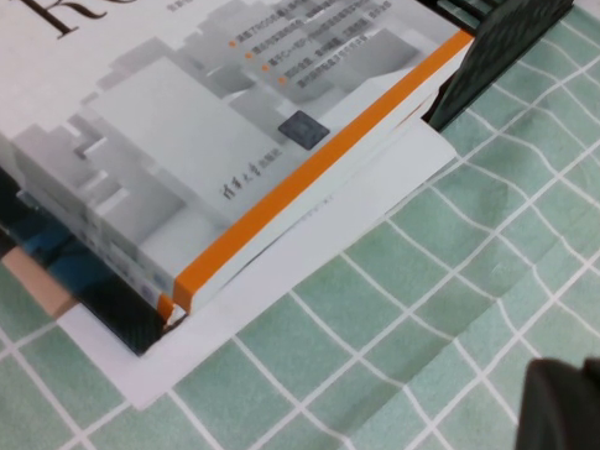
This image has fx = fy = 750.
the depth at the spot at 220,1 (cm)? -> 31.0
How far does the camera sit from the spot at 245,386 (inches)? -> 12.9
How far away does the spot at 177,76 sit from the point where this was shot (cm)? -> 27.8
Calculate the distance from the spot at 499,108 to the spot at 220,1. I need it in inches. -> 9.6
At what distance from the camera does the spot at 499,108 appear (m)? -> 0.492
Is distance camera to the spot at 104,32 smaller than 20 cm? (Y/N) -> N.
